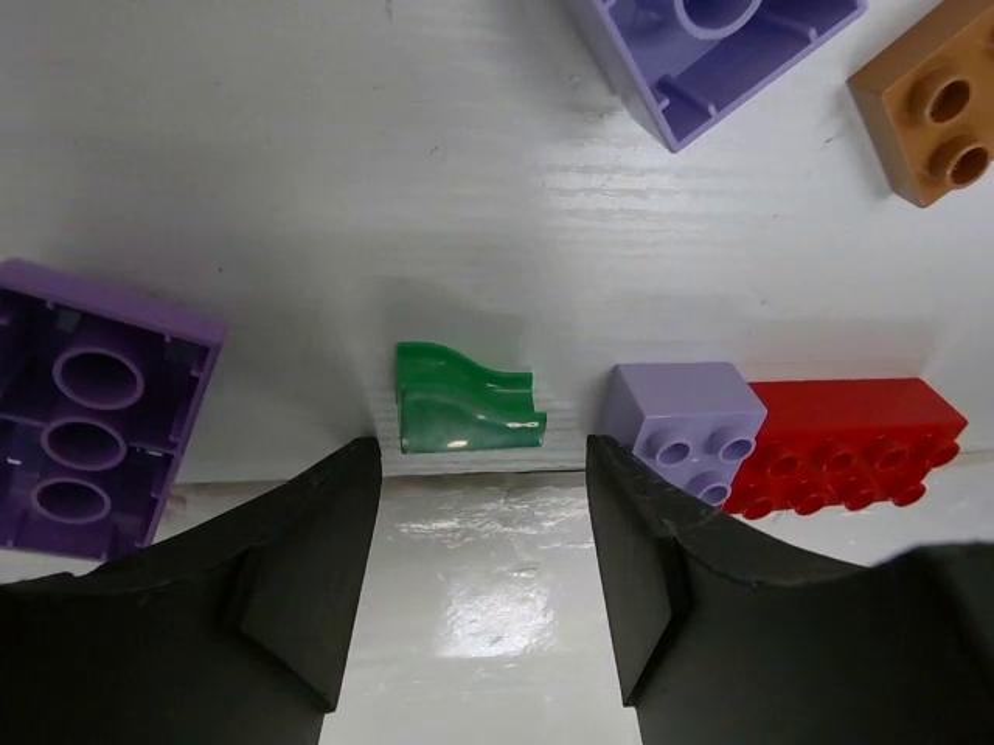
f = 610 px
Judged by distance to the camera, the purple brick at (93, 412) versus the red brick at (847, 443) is closer.
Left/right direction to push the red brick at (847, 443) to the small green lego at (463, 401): left.
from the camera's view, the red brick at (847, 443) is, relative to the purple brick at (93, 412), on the right.
